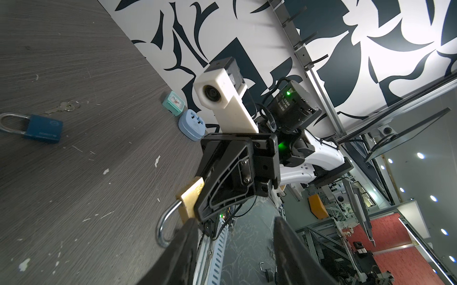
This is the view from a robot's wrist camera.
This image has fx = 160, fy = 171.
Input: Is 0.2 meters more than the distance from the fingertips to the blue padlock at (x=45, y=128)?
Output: nope
